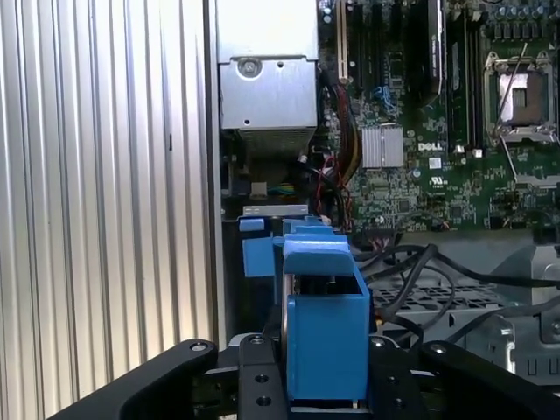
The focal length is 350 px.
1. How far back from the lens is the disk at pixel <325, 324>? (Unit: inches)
4.2in
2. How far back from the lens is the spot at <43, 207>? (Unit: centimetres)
37.4cm
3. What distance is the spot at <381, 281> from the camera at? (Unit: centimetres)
37.8cm
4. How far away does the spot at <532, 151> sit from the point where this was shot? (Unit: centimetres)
37.6cm
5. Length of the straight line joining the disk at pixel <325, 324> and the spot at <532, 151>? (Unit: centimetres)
39.1cm
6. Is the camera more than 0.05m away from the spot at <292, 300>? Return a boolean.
True
